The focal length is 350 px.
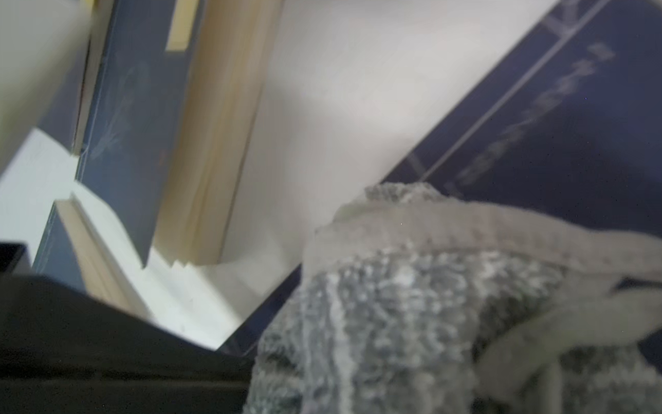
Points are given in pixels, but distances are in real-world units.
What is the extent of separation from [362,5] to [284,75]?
0.132 feet

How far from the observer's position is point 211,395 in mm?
98

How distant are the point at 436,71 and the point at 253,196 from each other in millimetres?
87

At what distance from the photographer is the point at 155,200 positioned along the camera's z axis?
0.155m

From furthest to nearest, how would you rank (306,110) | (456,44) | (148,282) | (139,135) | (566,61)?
(148,282) → (139,135) → (306,110) → (456,44) → (566,61)

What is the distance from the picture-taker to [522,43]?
0.084 m

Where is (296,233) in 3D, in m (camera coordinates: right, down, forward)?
(-0.012, 0.009, 0.135)

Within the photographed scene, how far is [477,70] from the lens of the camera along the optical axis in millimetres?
95

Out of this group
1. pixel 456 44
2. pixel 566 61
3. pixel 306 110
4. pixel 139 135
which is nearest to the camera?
pixel 566 61

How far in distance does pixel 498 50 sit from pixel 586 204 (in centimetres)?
4.7

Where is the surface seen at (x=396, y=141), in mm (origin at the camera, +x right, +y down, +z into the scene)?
(22, -20, 111)

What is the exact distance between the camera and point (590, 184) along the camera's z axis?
74 mm

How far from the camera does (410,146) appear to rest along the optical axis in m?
0.108

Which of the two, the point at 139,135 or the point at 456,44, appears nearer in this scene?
the point at 456,44

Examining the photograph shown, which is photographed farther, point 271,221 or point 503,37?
point 271,221

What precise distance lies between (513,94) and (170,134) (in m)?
0.131

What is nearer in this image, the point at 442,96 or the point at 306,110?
the point at 442,96

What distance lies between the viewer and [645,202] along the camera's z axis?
2.66 inches

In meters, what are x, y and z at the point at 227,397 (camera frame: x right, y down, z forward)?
(-0.027, 0.048, 0.101)

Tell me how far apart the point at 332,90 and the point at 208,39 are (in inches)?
2.37

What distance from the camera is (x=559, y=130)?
0.256 feet

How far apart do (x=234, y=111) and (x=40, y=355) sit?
9.8 centimetres

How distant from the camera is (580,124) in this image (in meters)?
0.075
